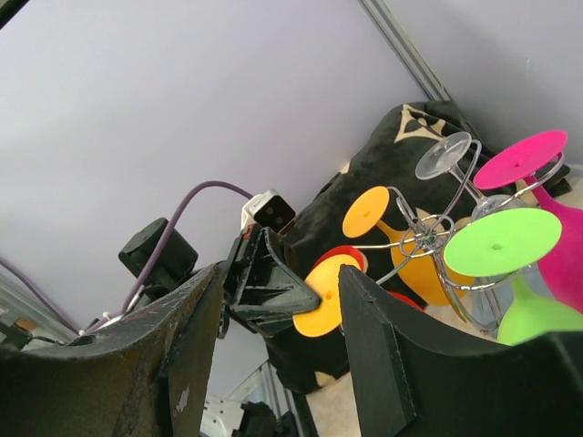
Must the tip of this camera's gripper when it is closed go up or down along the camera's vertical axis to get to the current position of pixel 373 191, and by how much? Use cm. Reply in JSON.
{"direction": "up", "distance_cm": 5.8}

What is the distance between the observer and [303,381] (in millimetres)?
759

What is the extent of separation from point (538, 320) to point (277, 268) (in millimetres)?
219

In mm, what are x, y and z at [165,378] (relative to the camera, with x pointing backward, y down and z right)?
(-77, 34, -27)

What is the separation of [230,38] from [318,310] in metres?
0.66

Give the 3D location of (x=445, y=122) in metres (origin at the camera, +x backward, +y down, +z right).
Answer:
(-0.723, -0.202, 0.315)

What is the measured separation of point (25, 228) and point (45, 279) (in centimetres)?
12.2

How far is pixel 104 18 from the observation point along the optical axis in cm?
69.5

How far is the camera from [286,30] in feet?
2.50

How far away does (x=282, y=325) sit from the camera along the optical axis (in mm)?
330

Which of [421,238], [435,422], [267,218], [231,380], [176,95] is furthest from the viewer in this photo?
[231,380]

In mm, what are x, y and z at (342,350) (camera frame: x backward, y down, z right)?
(-721, 260, 103)

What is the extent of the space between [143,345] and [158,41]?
0.80 meters

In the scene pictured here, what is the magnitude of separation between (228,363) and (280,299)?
28.46 inches

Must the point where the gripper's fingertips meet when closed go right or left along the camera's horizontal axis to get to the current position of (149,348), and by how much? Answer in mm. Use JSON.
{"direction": "left", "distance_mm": 24}

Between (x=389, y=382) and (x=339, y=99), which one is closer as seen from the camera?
(x=389, y=382)

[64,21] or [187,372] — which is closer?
[187,372]

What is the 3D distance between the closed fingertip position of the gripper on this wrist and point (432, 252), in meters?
0.23

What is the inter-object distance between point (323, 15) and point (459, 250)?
690mm

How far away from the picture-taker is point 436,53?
0.76 m

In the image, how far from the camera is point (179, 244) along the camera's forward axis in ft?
1.30

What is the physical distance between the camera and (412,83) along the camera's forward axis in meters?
0.84

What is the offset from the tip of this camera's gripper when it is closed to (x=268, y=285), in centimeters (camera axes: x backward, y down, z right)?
(-19.6, 4.2, -1.9)

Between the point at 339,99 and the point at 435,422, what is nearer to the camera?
the point at 435,422

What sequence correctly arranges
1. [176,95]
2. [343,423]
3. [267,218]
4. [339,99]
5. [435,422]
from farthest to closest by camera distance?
[339,99] → [176,95] → [343,423] → [267,218] → [435,422]

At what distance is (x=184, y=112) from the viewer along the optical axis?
76.9 cm

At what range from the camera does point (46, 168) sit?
0.75 m
